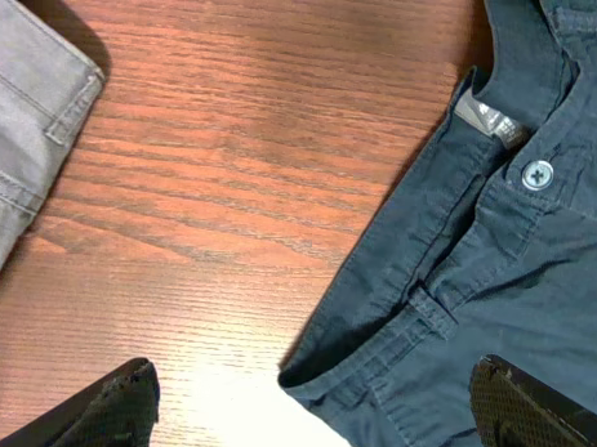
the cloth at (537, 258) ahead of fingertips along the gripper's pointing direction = 16.7 centimeters.
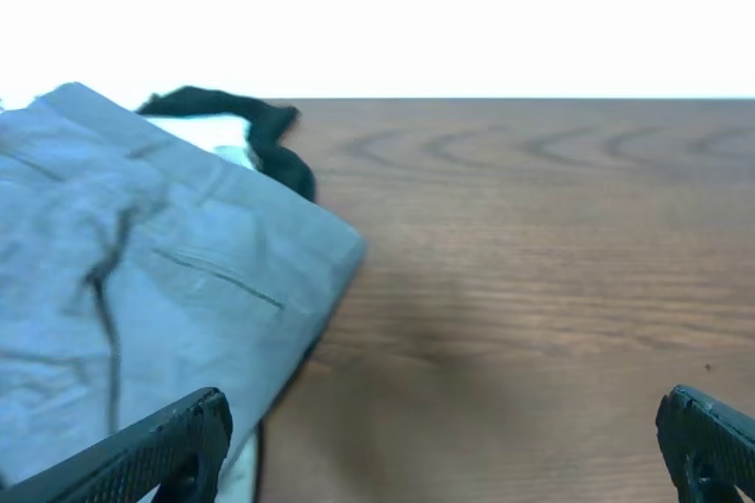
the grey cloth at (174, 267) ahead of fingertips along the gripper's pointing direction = 22.5 centimeters.
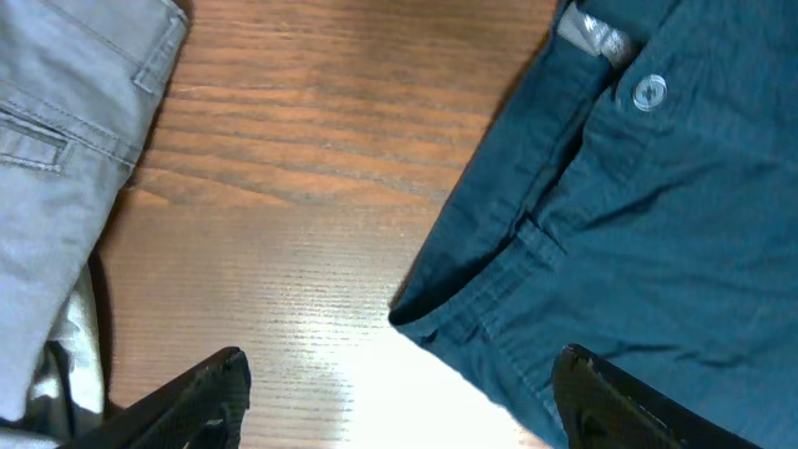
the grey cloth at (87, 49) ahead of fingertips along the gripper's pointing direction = 15.5 centimeters.
